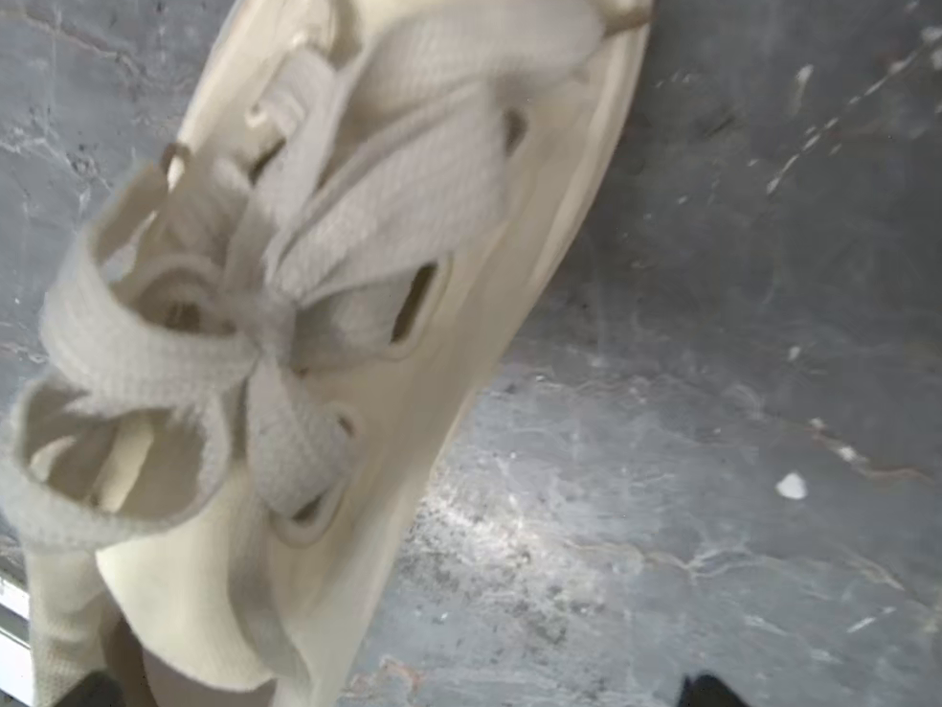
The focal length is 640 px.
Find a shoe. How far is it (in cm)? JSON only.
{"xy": [294, 292], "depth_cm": 10.1}
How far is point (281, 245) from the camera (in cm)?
10.2
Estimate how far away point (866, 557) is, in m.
0.19
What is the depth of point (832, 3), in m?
0.17
